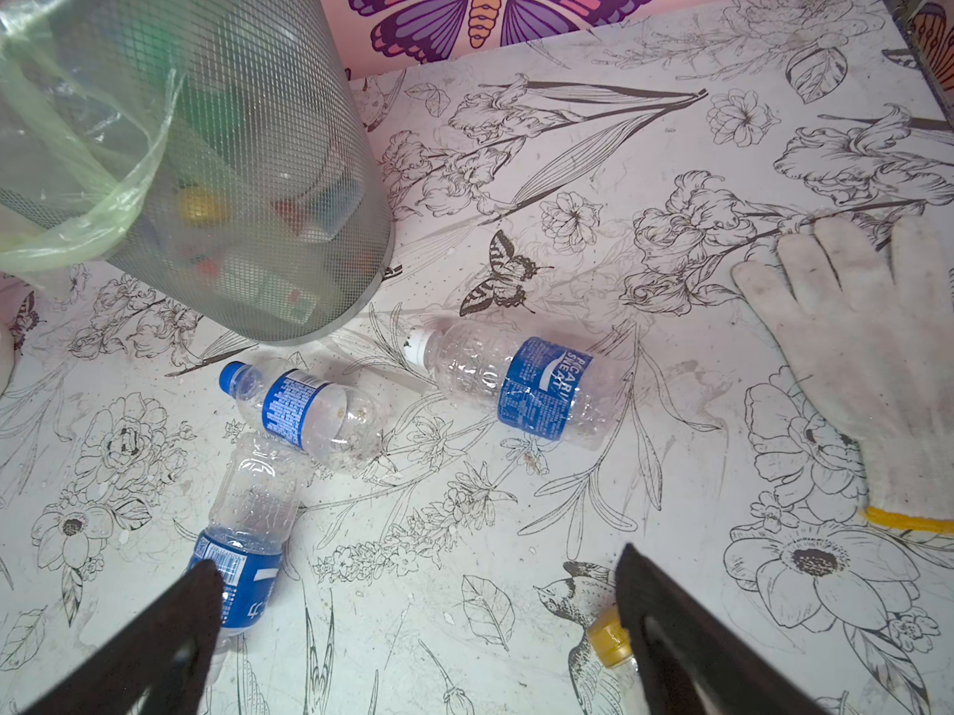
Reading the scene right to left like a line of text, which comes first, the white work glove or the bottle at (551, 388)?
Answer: the white work glove
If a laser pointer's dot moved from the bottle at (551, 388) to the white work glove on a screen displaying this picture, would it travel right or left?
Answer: right
